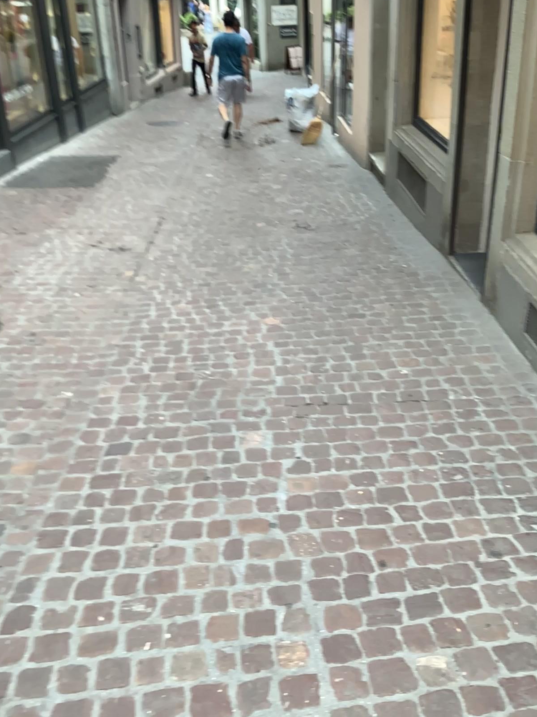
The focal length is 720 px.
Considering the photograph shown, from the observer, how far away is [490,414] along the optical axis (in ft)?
9.76

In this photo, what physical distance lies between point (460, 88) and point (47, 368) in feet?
9.84

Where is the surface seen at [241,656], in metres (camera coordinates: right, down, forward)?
(-0.07, 0.78, 1.93)

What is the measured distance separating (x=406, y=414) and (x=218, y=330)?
4.35 feet

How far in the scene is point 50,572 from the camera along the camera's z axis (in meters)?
2.27

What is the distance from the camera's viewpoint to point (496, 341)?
3.63 meters

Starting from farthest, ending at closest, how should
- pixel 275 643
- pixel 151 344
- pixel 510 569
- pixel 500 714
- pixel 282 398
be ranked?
pixel 151 344 → pixel 282 398 → pixel 510 569 → pixel 275 643 → pixel 500 714

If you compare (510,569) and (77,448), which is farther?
(77,448)

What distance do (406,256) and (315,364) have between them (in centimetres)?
176

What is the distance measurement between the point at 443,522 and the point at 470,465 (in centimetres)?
36

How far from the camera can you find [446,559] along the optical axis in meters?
2.21

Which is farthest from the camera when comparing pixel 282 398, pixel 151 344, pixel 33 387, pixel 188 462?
pixel 151 344

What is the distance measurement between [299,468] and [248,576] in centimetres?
59

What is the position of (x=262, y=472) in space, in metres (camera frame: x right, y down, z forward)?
(-0.02, 0.42, 2.70)

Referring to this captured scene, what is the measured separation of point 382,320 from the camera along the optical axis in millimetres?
3973

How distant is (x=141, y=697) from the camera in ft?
6.05

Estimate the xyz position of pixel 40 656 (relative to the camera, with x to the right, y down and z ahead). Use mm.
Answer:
(-613, 801, 1976)

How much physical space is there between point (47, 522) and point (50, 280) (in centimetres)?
271

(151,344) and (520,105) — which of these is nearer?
(520,105)

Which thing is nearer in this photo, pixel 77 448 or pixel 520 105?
pixel 77 448

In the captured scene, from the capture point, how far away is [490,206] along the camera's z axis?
437cm

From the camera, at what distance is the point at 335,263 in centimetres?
490

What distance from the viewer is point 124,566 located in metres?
2.27
